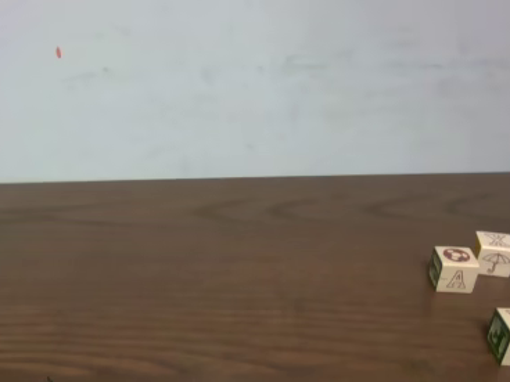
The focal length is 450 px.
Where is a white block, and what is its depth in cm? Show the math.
Pixel: (495, 244)
Edges: (497, 233), (497, 276)
Apparent size = 276 − 233 = 43 px
Real size ≈ 3.9 cm
Distance from the camera = focal length × real size ÷ apparent size = 450 × 3.9 ÷ 43 = 40.8 cm
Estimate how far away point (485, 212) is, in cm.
50.7
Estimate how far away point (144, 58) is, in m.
0.529
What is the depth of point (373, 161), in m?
0.594
